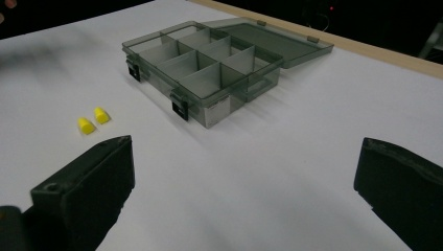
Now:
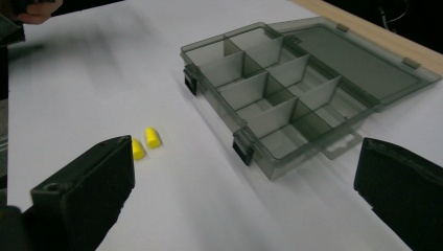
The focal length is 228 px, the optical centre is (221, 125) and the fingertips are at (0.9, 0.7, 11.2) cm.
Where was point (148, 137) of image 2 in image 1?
[97, 113]
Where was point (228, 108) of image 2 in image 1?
[163, 76]
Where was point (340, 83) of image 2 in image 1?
[255, 51]
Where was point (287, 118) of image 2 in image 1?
[218, 84]
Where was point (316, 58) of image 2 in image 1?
[236, 37]
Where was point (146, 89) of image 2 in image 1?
[94, 83]
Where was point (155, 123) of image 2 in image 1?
[103, 105]
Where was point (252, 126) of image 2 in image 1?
[183, 83]
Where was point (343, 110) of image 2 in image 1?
[257, 68]
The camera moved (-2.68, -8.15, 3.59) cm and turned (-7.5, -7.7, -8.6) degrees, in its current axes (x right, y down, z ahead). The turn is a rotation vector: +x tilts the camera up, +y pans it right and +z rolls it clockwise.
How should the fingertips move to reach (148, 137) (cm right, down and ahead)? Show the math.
Match in image 1: (97, 113)
Lens distortion: small
Without the rotation = (97, 113) rotated by (7.5, 7.7, 8.6) degrees = (137, 69)
Parallax in y = 69 - 137 = -68 px
Pixels from centre = 69 - 125 = -56 px
Depth = (focal length * move down - pixels from centre * move ahead) / parallax = (228 * (-8.15) - (-56) * 3.59) / (-68) = (-1858.2 - (-201.04)) / (-68) = -1657.16 / (-68) = 24.4 cm
Right of the camera = (x - centre x) * depth / focal length = (148 - 221) * 24.4 / 228 = -7.8 cm
Down from the camera = (y - centre y) * depth / focal length = (137 - 125) * 24.4 / 228 = 1.3 cm
Offset = (right, down, depth) - fingertips = (-7.8, 1.3, 24.4) - (0.9, 0.7, 11.2) = (-8.7, 0.6, 13.2) cm
Is that point where the fingertips would close? no
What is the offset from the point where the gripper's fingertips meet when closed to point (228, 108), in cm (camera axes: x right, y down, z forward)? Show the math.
Match in image 1: (163, 76)
Lens distortion: small
Without the rotation = (163, 76) rotated by (7.5, 7.7, 8.6) degrees = (203, 39)
Parallax in y = 39 - 108 = -69 px
Pixels from centre = 39 - 125 = -86 px
Depth = (focal length * move down - pixels from centre * move ahead) / parallax = (228 * (-8.15) - (-86) * 3.59) / (-69) = (-1858.2 - (-308.74)) / (-69) = -1549.46 / (-69) = 22.5 cm
Right of the camera = (x - centre x) * depth / focal length = (228 - 221) * 22.5 / 228 = 0.7 cm
Down from the camera = (y - centre y) * depth / focal length = (108 - 125) * 22.5 / 228 = -1.7 cm
Offset = (right, down, depth) - fingertips = (0.7, -1.7, 22.5) - (0.9, 0.7, 11.2) = (-0.2, -2.4, 11.3) cm
Is that point where the fingertips would close? no
